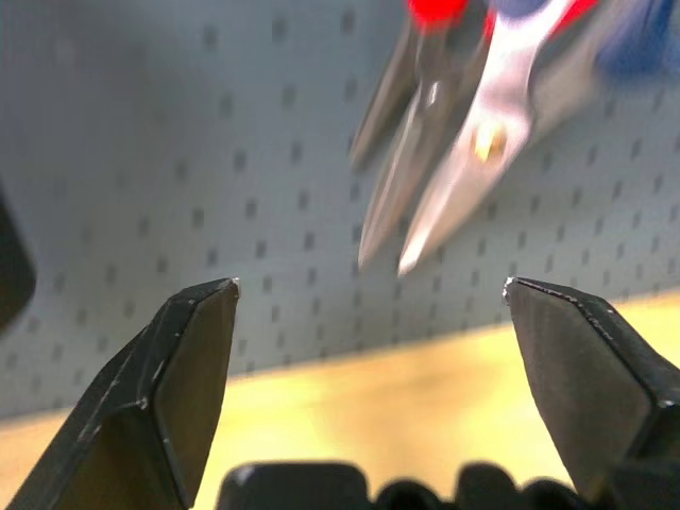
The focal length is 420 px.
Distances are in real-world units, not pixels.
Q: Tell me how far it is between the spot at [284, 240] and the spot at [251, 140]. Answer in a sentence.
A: The distance separating the spot at [284, 240] and the spot at [251, 140] is roughly 5.5 cm.
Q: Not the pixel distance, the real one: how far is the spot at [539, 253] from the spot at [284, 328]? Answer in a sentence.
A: The spot at [284, 328] lies at a distance from the spot at [539, 253] of about 15.9 cm.
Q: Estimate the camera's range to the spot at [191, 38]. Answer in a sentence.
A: Looking through the camera, the spot at [191, 38] is about 15.6 cm away.
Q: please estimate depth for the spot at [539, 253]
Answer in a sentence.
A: In this image, the depth of the spot at [539, 253] is roughly 24.8 cm.
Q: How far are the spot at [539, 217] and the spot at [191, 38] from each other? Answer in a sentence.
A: The actual distance between the spot at [539, 217] and the spot at [191, 38] is close to 19.2 cm.
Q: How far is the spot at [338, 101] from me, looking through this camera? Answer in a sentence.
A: The distance between the lens and the spot at [338, 101] is 17.5 cm.
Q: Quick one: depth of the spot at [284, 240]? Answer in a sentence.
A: The range from the camera to the spot at [284, 240] is 21.7 cm.
